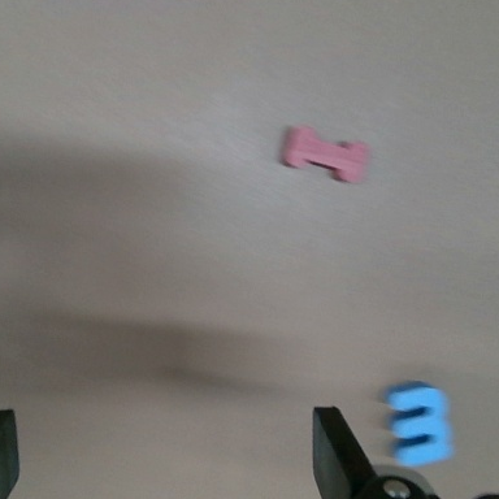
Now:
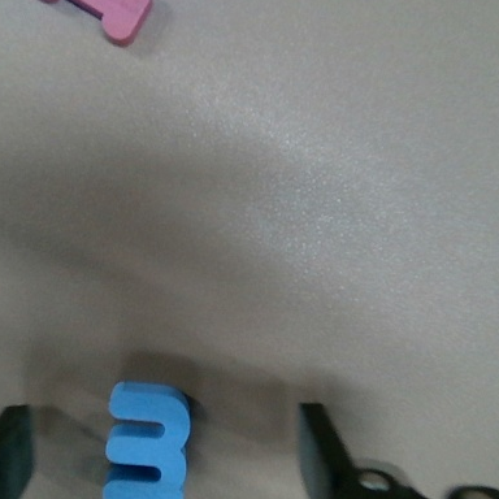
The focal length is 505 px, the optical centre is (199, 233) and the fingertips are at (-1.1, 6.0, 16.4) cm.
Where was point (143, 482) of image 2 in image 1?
[423, 445]
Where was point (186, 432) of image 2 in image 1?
[447, 408]
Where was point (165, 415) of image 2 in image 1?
[430, 401]
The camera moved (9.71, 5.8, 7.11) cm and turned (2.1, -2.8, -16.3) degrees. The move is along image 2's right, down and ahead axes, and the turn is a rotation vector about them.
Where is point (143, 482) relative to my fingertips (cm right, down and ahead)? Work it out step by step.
Same point in image 1: (423, 445)
Lens distortion: small
With the camera's turn undone = (423, 445) rotated by (-2.1, 2.8, 16.3) degrees = (383, 532)
Disparity in x = 383 - 143 = 240 px
Pixels from centre = 383 - 199 = 184 px
Depth = (focal length × move right - pixels from centre × move ahead) / disparity = (505 × 9.71 - 184 × 7.11) / 240 = (4903.55 - 1308.24) / 240 = 3595.31 / 240 = 15.0 cm
Right of the camera = (x - centre x) × depth / focal length = (143 - 199) × 15.0 / 505 = -1.7 cm
Down from the camera = (y - centre y) × depth / focal length = (482 - 233) × 15.0 / 505 = 7.4 cm
From the fingertips = (right, down, depth) - fingertips = (-1.7, 7.4, 15.0) - (-1.1, 6.0, 16.4) = (-0.6, 1.4, -1.4) cm
If I closed now, would that point be between the fingertips? maybe
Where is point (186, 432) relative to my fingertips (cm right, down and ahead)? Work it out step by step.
Same point in image 1: (447, 408)
Lens distortion: small
With the camera's turn undone = (447, 408) rotated by (-2.1, 2.8, 16.3) degrees = (418, 502)
Disparity in x = 418 - 186 = 232 px
Pixels from centre = 418 - 199 = 219 px
Depth = (focal length × move right - pixels from centre × move ahead) / disparity = (505 × 9.71 - 219 × 7.11) / 232 = (4903.55 - 1557.09) / 232 = 3346.46 / 232 = 14.4 cm
Right of the camera = (x - centre x) × depth / focal length = (186 - 199) × 14.4 / 505 = -0.4 cm
Down from the camera = (y - centre y) × depth / focal length = (432 - 233) × 14.4 / 505 = 5.7 cm
From the fingertips = (right, down, depth) - fingertips = (-0.4, 5.7, 14.4) - (-1.1, 6.0, 16.4) = (0.7, -0.3, -2.0) cm
If I closed now, would that point be between the fingertips? yes
